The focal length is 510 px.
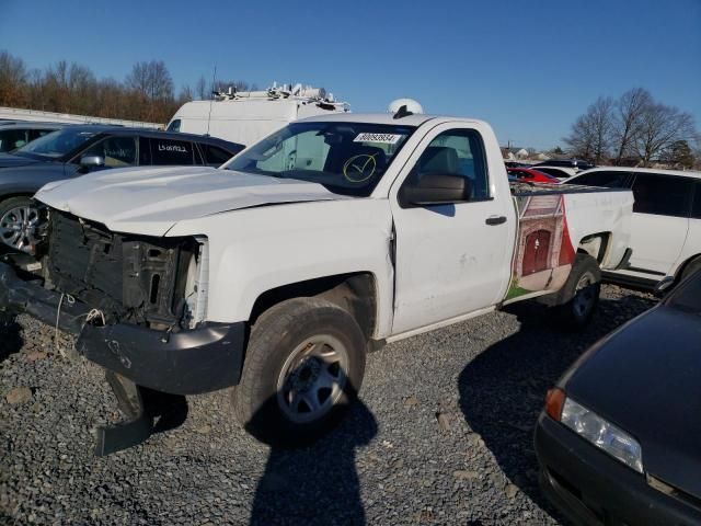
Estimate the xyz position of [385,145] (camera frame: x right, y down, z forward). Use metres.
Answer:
(0.24, -0.82, 3.59)

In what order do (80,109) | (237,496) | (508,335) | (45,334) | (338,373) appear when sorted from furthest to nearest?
1. (80,109)
2. (508,335)
3. (45,334)
4. (338,373)
5. (237,496)

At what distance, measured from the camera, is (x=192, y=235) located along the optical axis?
7.76ft

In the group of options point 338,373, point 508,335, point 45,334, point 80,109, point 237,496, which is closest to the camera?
point 237,496

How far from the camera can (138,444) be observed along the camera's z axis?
2816 mm

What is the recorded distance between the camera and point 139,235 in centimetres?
251

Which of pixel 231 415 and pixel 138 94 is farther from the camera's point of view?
pixel 138 94

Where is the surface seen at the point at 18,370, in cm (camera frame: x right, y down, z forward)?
(-229, 74, 354)

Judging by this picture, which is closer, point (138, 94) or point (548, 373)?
point (548, 373)

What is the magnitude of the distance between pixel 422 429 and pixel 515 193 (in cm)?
236

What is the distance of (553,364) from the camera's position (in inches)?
185

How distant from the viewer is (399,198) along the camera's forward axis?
10.8 feet

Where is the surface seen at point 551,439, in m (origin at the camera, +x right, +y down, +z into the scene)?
(0.95, 0.84, 2.43)

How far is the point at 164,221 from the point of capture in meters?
2.38

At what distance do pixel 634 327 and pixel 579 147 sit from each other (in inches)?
1818

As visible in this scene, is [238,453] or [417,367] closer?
[238,453]

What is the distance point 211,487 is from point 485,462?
1592 millimetres

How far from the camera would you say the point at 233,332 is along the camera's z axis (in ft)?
8.14

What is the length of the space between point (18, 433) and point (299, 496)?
163cm

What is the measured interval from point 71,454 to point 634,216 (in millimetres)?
7121

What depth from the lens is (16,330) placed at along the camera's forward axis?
4.18 metres

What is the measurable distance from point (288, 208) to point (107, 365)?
1.18 meters

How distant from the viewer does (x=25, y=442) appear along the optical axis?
2803mm
